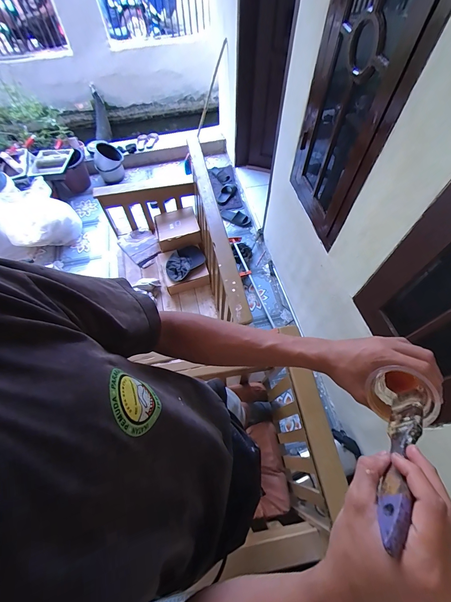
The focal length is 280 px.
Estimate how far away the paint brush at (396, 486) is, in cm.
25.2
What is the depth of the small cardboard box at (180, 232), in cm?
179.3
